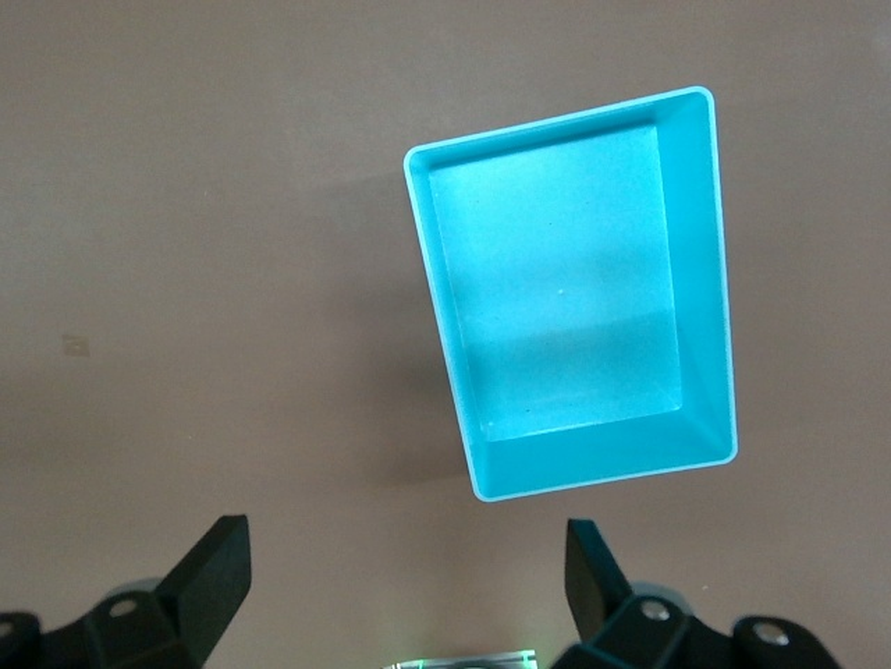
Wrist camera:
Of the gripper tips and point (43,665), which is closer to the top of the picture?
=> The gripper tips.
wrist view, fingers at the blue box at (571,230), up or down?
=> Up.
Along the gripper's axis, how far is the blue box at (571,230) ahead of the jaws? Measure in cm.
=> 38.0 cm.
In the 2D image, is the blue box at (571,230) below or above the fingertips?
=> Above.
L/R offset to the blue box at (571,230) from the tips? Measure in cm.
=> Right 13.5 cm.
